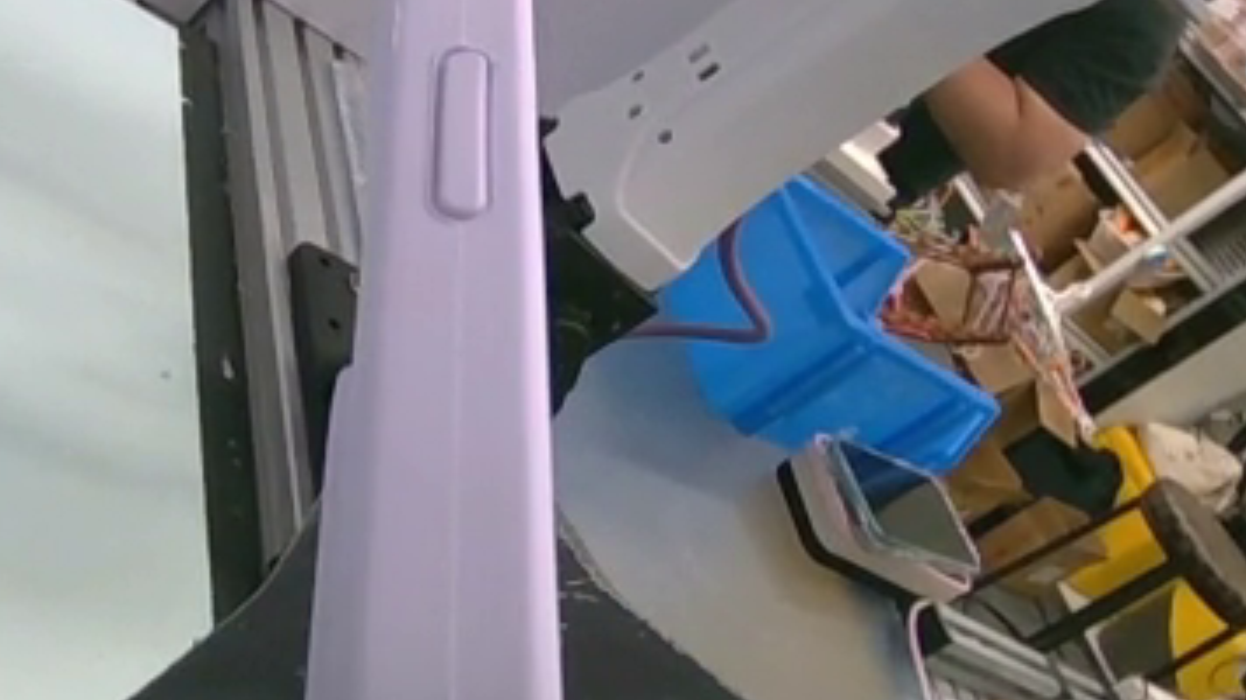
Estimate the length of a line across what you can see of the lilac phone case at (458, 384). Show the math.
Real span ≈ 1.3 cm
Opposite edges: (341, 384), (551, 384)
Span in pixels = 551 − 341 = 210 px
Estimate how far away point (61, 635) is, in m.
0.409
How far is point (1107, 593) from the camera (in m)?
3.205
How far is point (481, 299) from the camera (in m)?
0.085
